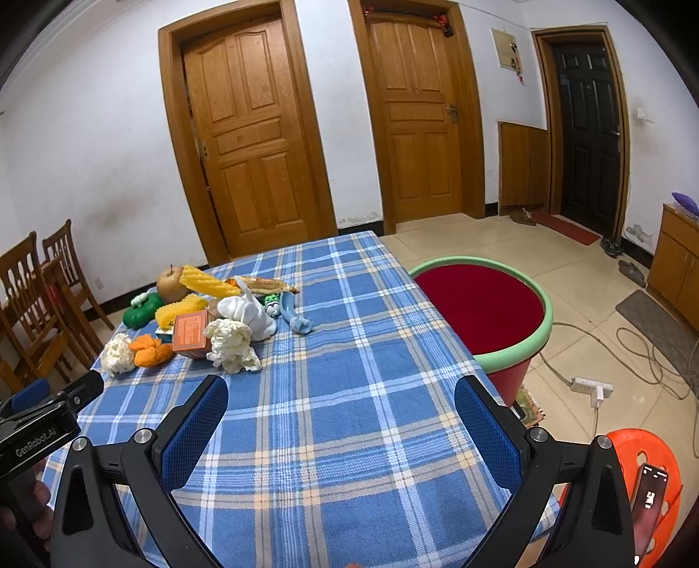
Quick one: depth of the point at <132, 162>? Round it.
126 cm.
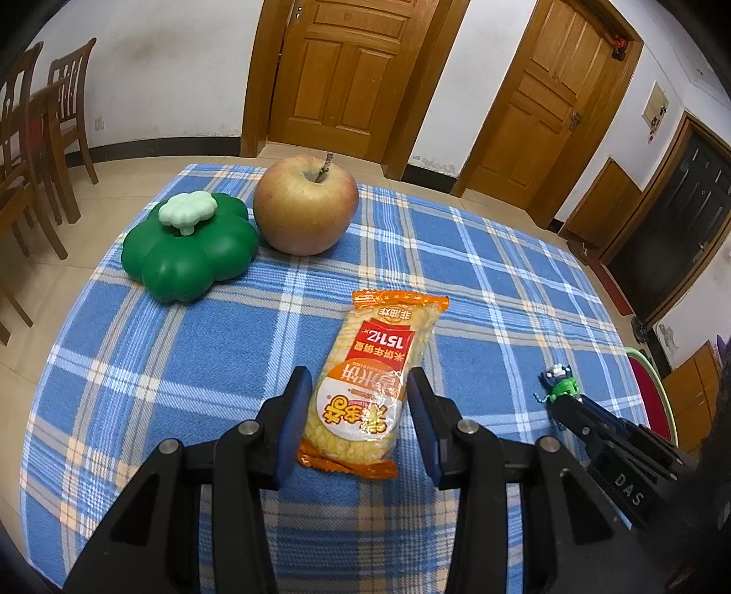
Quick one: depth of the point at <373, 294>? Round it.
15 cm.
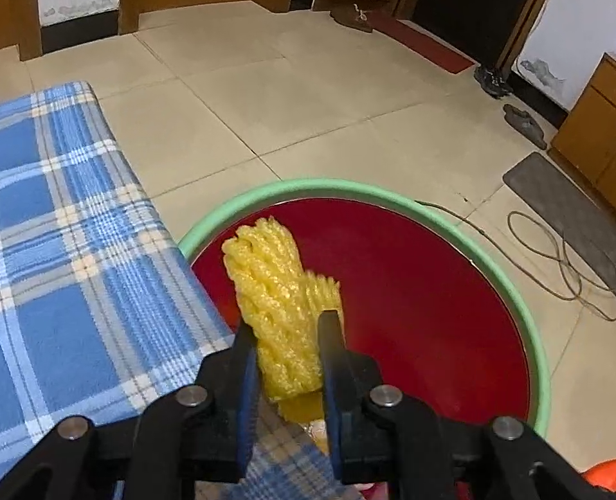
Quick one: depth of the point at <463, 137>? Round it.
147 cm.
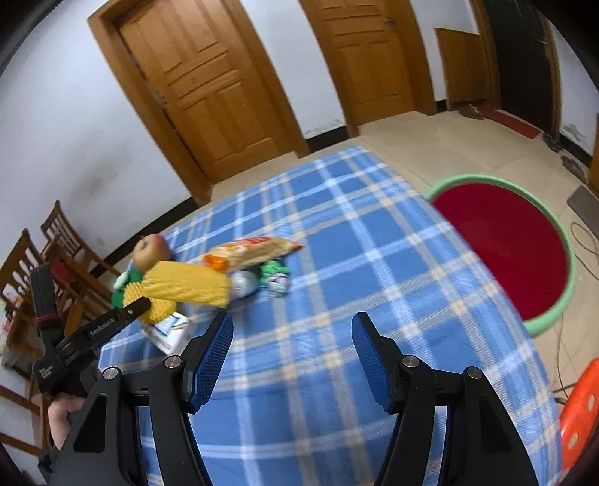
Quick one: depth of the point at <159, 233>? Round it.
182 cm.
